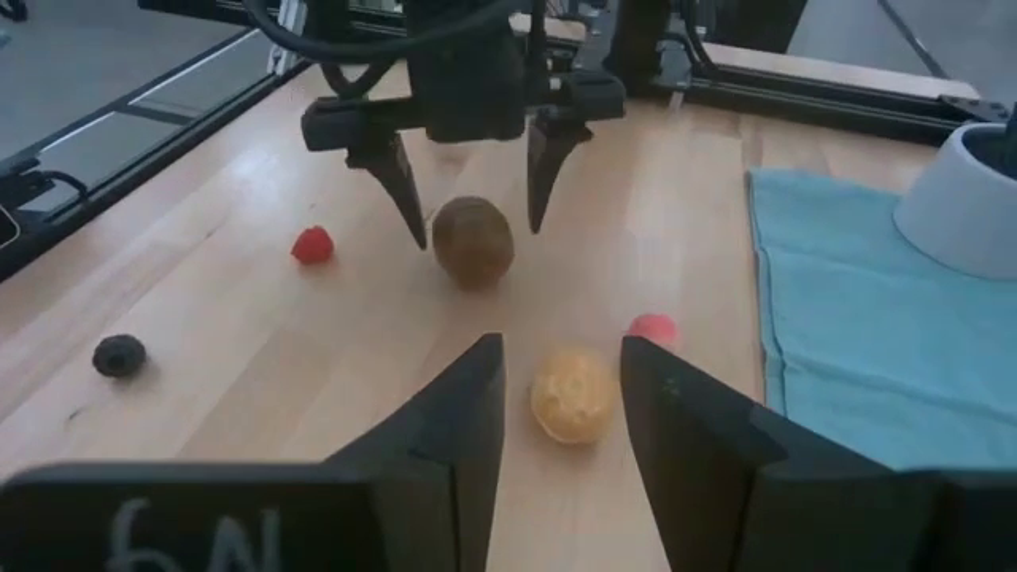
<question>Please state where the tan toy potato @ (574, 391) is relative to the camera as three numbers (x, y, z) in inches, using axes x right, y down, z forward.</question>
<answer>(1.3, 2.1, 10.1)</answer>
